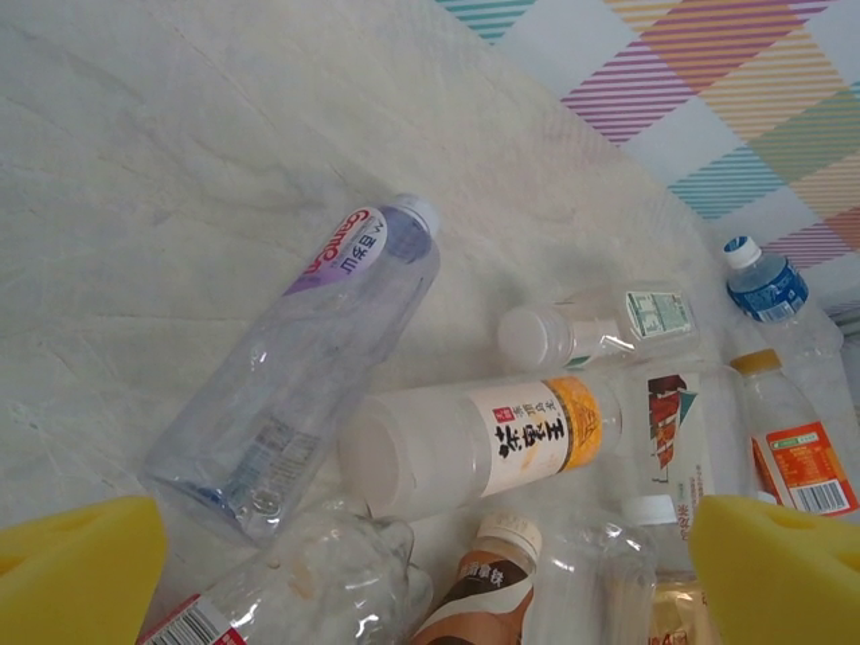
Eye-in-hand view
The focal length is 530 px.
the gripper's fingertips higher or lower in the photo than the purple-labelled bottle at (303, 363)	lower
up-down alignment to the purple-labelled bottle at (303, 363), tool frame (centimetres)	4 down
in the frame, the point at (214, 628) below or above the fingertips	below
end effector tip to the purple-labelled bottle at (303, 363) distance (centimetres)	13
